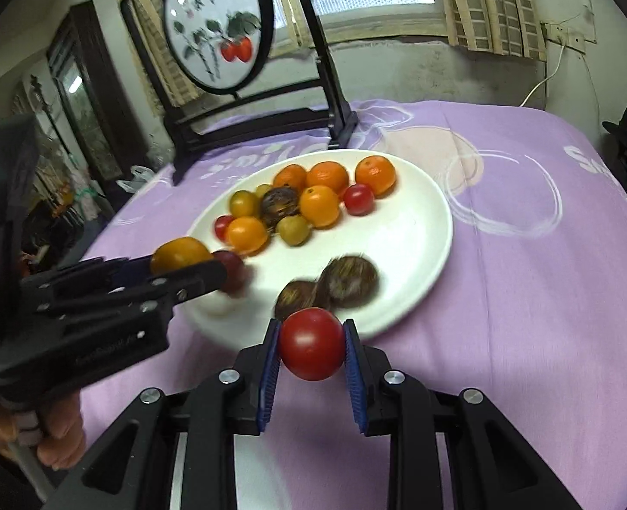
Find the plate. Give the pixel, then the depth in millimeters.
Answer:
(423, 242), 203 millimeters

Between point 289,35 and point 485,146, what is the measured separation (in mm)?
888

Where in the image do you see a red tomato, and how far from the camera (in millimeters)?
(312, 343), 100 millimeters

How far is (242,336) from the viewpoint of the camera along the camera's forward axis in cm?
17.8

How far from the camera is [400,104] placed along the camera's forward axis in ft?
1.36

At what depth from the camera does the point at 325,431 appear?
5.46 inches

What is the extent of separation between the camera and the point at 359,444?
5.04 inches

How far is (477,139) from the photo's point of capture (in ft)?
0.94

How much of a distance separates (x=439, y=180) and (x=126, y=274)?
296 millimetres

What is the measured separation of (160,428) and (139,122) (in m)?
1.78

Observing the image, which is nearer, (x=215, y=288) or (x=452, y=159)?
(x=215, y=288)

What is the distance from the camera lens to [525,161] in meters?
0.23

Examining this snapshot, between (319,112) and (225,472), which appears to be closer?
(225,472)

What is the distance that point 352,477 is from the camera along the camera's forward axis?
0.11 metres

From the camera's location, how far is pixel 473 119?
0.32 m

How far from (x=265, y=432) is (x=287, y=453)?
21mm

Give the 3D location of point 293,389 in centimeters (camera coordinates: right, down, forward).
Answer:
(-1.4, 9.1, 16.3)

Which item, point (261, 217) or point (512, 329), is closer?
point (512, 329)

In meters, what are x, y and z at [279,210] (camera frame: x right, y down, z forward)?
(-0.033, -0.043, 0.252)
